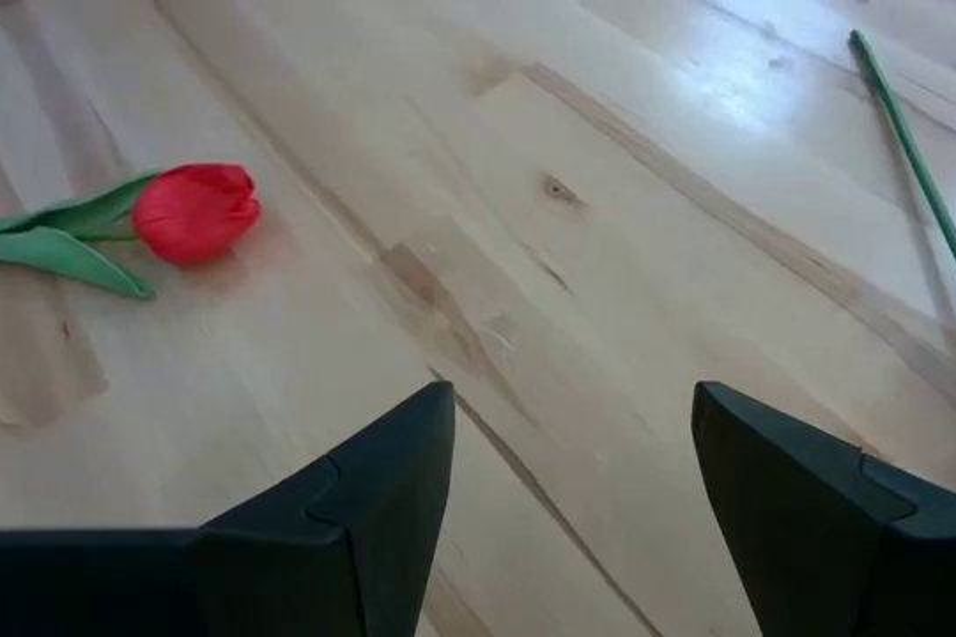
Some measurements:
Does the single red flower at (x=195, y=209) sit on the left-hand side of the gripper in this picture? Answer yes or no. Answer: Yes.
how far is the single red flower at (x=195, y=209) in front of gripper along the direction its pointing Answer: 11.5 cm.
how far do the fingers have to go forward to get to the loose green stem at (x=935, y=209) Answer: 12.1 cm.
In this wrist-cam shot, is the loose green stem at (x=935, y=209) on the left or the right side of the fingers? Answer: Right.
